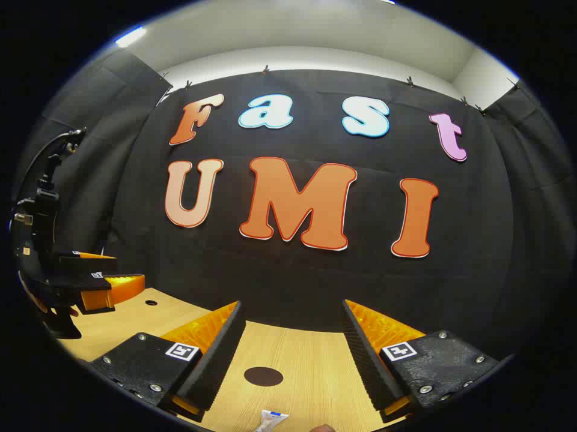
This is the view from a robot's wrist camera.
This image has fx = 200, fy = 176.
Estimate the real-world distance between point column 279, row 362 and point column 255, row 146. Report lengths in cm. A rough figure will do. 81 centimetres
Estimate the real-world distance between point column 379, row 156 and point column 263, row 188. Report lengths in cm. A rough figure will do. 42 centimetres
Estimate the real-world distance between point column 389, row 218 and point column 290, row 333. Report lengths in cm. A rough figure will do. 57 centimetres
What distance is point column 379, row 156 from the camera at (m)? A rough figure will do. 0.58 metres
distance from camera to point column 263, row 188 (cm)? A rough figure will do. 64 centimetres
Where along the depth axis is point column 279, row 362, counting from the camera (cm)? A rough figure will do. 38 centimetres
